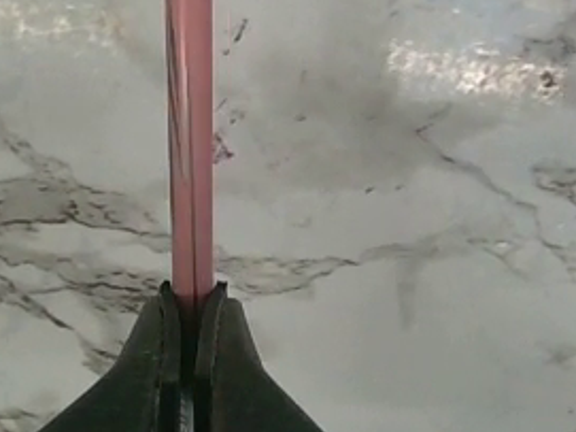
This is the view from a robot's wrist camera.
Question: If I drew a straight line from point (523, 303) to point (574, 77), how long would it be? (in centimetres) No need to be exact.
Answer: About 6 centimetres

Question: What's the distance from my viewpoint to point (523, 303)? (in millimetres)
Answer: About 232 millimetres

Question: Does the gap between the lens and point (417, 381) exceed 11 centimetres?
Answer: Yes

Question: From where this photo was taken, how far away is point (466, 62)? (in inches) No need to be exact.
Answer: About 8 inches

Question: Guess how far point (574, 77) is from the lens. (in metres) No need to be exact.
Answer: About 0.20 metres

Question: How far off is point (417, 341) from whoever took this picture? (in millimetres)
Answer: About 237 millimetres

